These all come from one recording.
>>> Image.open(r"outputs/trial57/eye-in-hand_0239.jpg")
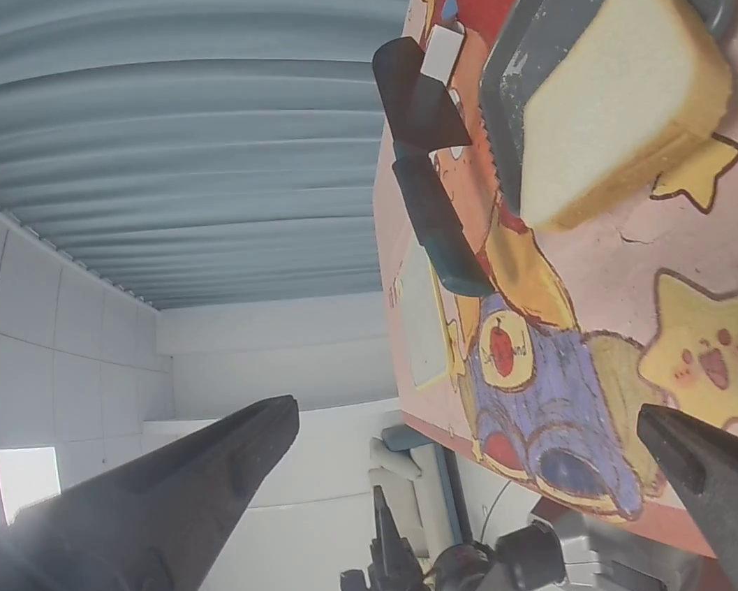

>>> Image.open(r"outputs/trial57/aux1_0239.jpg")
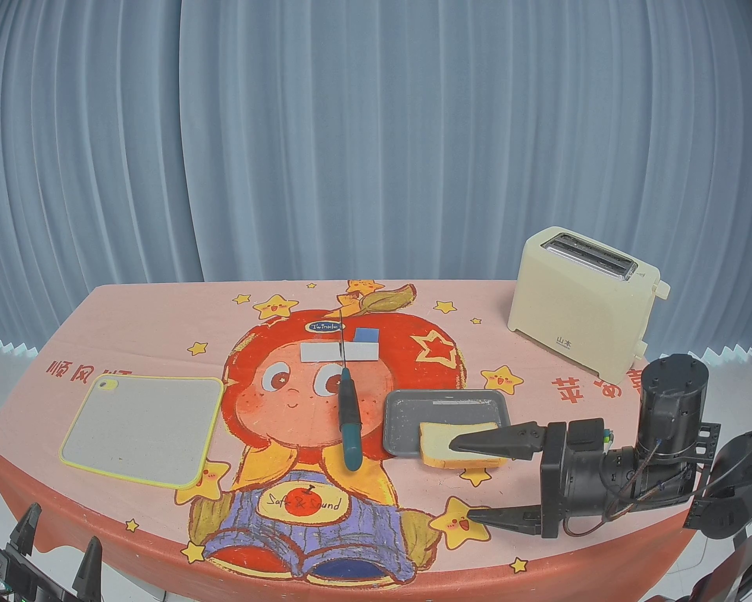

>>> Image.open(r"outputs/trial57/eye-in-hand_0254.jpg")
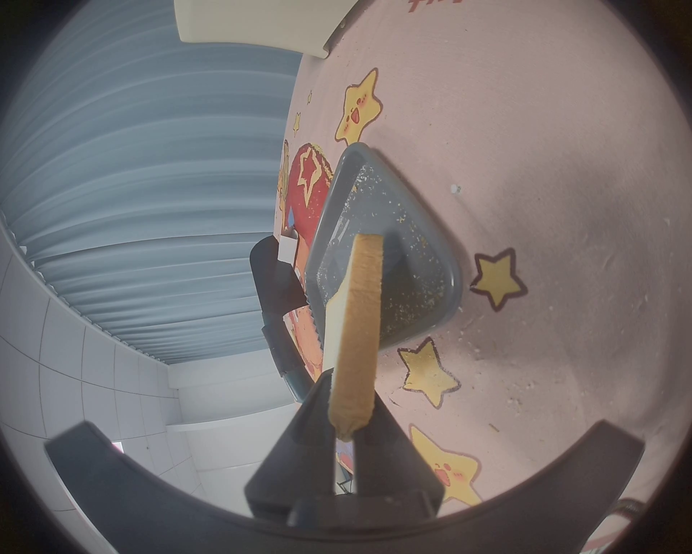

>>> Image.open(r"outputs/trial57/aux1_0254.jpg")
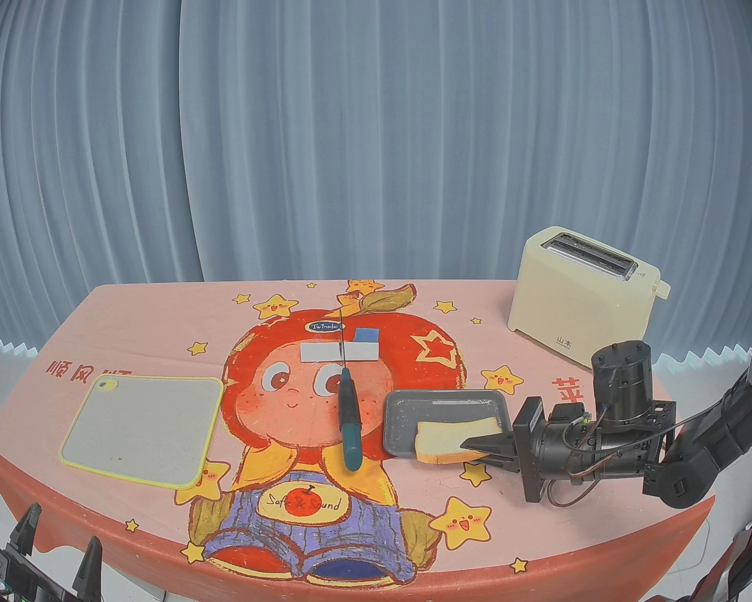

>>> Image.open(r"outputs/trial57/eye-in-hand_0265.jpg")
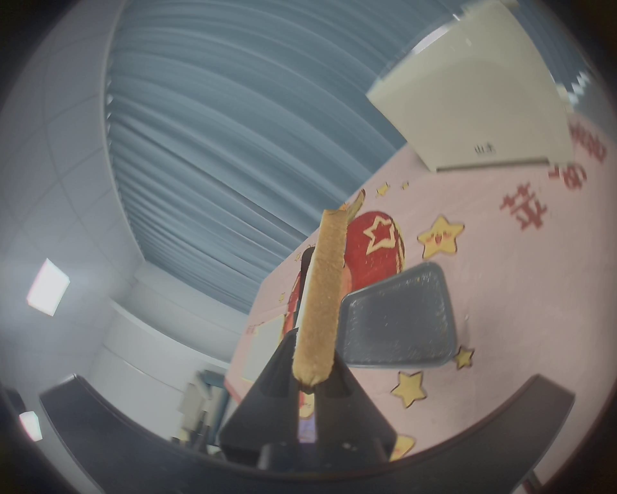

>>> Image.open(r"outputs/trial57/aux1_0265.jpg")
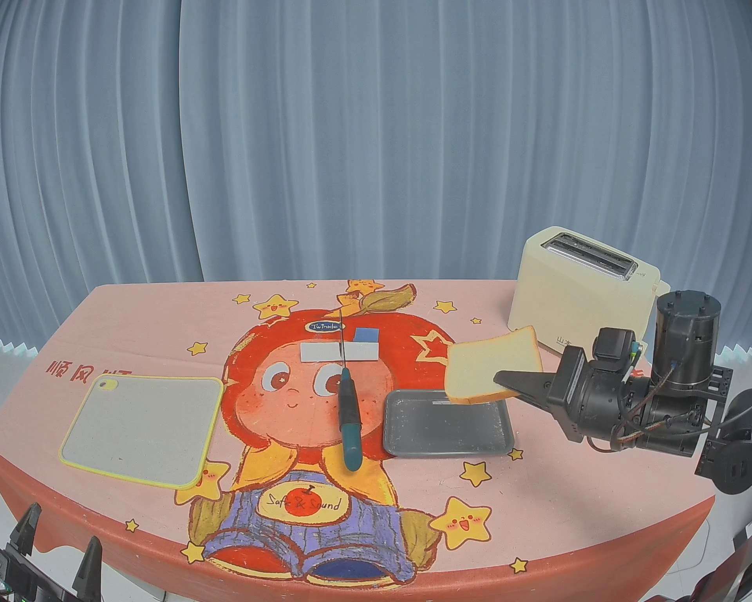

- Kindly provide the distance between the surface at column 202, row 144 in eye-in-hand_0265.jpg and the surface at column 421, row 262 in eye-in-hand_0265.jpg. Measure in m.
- 1.31 m
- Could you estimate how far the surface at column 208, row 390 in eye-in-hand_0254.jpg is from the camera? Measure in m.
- 2.68 m
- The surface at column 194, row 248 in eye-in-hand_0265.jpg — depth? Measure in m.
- 1.88 m
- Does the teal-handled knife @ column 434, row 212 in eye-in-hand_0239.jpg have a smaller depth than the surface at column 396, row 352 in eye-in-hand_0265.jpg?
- nope
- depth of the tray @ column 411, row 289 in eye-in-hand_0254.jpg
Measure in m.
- 0.09 m
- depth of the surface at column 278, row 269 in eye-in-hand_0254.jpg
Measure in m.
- 0.28 m
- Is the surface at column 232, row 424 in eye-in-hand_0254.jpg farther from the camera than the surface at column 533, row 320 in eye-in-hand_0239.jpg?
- yep
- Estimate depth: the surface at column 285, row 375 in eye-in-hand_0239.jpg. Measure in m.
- 3.94 m
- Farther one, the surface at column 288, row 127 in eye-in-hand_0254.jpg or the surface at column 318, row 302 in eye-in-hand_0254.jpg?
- the surface at column 288, row 127 in eye-in-hand_0254.jpg
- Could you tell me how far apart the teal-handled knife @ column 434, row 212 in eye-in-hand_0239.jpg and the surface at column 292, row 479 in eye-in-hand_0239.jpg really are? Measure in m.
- 4.02 m
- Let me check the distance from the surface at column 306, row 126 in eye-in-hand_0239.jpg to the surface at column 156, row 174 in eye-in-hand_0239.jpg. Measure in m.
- 0.81 m
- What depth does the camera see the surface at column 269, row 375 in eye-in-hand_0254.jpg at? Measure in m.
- 3.24 m
